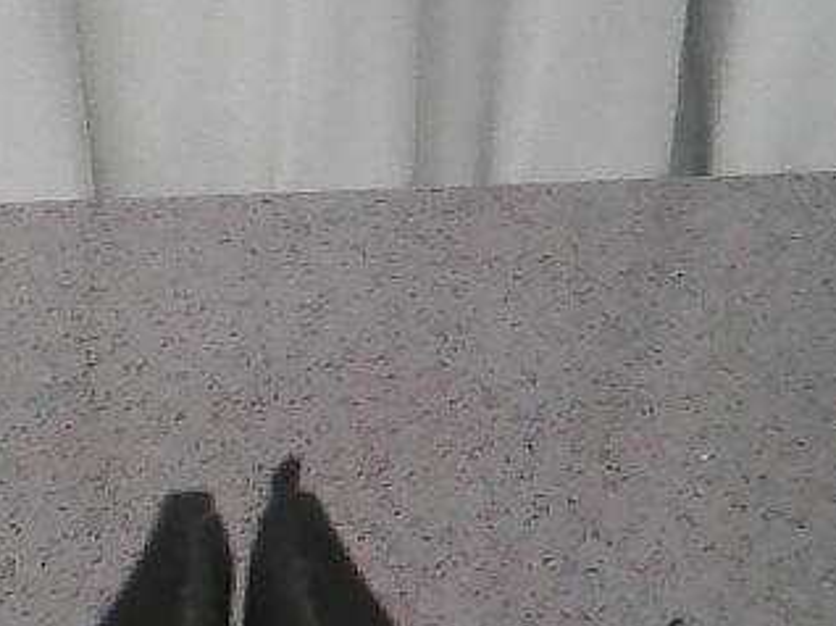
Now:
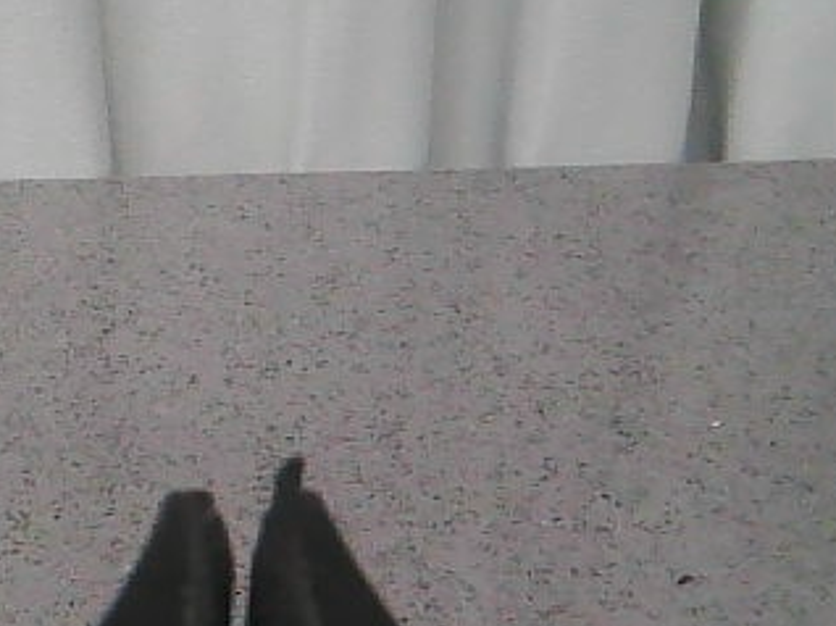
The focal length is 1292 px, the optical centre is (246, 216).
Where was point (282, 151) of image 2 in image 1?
[267, 170]
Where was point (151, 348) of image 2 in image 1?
[137, 382]
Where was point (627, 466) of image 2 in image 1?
[617, 503]
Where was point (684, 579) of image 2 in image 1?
[675, 623]
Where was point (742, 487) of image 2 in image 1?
[732, 523]
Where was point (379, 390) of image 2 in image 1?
[368, 424]
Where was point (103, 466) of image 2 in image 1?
[91, 509]
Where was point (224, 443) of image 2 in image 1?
[212, 482]
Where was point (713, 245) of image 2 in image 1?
[700, 266]
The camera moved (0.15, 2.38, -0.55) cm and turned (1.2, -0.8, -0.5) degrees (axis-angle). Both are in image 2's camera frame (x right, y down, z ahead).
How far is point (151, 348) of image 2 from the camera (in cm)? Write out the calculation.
Same point in image 1: (137, 382)
Lens distortion: small
Without the rotation = (137, 382) rotated by (-1.2, 0.8, 0.5) degrees = (153, 409)
Shift in y = 409 - 348 = 61 px
Pixels from centre = 409 - 216 = 193 px
Depth = (focal length * move down - pixels from centre * move ahead) / shift = (1292 * 2.38 - 193 * (-0.55)) / 61 = (3074.96 - (-106.15)) / 61 = 3181.11 / 61 = 52.1 cm
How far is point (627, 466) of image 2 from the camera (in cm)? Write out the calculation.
Same point in image 1: (617, 503)
Lens distortion: small
Without the rotation = (617, 503) rotated by (-1.2, 0.8, 0.5) degrees = (636, 536)
Shift in y = 536 - 466 = 70 px
Pixels from centre = 536 - 216 = 320 px
Depth = (focal length * move down - pixels from centre * move ahead) / shift = (1292 * 2.38 - 320 * (-0.55)) / 70 = (3074.96 - (-176)) / 70 = 3250.96 / 70 = 46.4 cm
